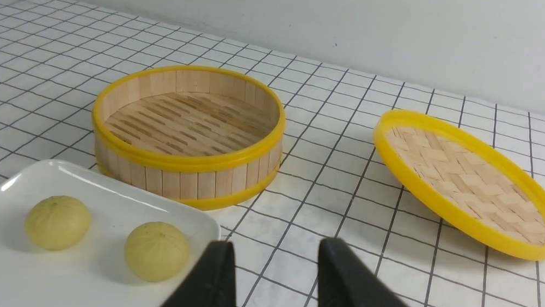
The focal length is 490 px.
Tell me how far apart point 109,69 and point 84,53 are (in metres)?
0.081

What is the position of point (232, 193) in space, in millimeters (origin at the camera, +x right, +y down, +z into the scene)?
(-43, 43, 526)

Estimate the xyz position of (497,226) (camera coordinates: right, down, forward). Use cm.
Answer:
(22.9, 7.4, 51.4)

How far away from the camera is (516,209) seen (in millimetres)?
560

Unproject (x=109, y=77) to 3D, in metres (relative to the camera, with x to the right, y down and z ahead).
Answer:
(-0.258, -0.121, 0.772)

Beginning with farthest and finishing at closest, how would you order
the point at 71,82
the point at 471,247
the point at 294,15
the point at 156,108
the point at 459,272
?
1. the point at 294,15
2. the point at 71,82
3. the point at 156,108
4. the point at 471,247
5. the point at 459,272

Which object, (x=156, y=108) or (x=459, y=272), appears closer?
(x=459, y=272)

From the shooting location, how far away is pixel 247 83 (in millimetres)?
654

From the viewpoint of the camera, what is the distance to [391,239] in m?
0.512

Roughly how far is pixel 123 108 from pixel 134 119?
0.99 inches

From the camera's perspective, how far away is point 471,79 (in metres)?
0.796

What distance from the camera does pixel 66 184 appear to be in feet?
1.714

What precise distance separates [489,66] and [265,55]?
367mm

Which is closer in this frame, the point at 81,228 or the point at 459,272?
the point at 81,228

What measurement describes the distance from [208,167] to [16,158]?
25.1 cm

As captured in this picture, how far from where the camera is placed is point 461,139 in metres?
0.628

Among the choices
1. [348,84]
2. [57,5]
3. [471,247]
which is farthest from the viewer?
[57,5]

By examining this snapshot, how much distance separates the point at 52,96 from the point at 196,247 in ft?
1.275

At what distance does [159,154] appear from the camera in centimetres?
49.0

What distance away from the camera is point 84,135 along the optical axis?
62.6 centimetres

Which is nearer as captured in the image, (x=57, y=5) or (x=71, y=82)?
(x=71, y=82)

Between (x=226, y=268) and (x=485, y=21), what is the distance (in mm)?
756

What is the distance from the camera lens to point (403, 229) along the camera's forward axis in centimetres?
52.7
